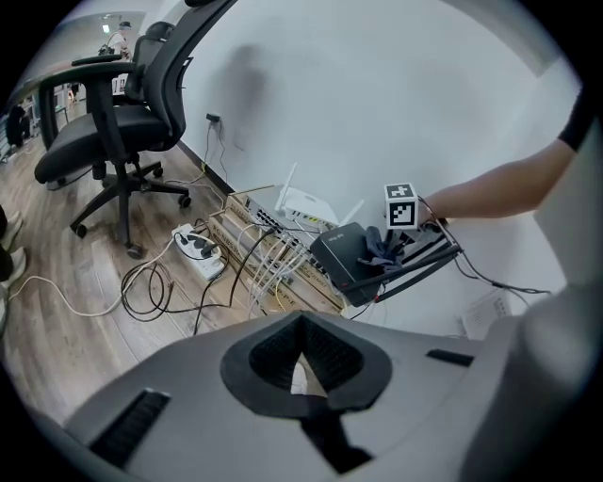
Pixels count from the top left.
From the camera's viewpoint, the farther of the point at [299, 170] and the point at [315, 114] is the point at [299, 170].
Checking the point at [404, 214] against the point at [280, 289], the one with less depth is the point at [404, 214].
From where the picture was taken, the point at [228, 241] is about 0.442 m away.
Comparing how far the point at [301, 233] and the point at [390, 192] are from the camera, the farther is the point at [301, 233].
